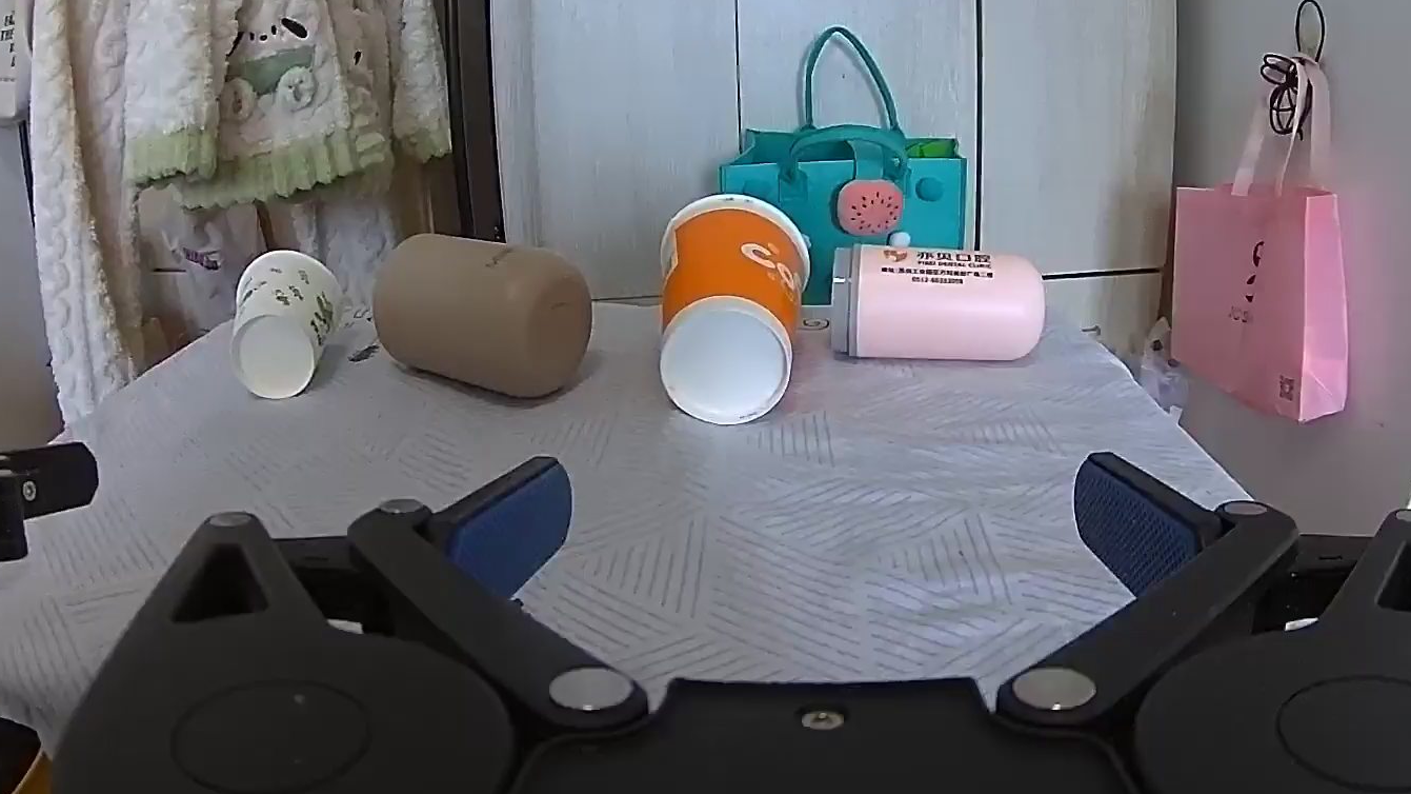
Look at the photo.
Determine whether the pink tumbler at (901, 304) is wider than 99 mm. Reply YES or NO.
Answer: NO
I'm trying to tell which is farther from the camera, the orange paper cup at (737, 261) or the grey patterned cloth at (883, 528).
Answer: The orange paper cup
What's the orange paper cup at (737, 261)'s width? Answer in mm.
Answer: 63 mm
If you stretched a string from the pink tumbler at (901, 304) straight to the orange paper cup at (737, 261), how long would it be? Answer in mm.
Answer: 86 mm
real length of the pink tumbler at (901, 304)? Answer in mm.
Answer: 112 mm
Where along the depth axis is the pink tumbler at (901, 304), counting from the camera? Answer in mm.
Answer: 396 mm
